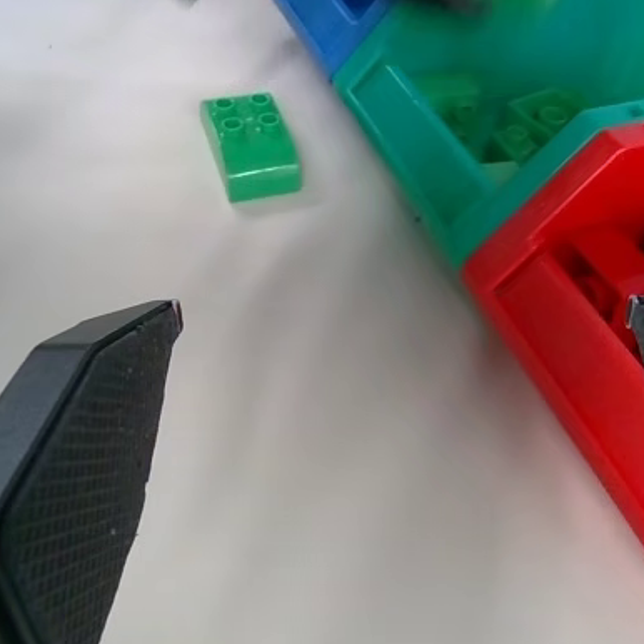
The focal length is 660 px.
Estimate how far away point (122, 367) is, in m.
0.080
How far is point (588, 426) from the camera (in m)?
0.189
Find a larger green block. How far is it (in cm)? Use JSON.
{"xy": [643, 29], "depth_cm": 32.6}
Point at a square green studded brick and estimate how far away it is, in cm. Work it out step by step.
Location: (246, 129)
Edge pixels: (216, 158), (287, 133)
Apparent span = √((287 - 216)² + (158 - 133)²) = 75 px
Actual span ≈ 3.3 cm
Distance = focal length × actual span / apparent span = 660 × 3.3 / 75 = 29.0 cm
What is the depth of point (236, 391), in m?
0.216
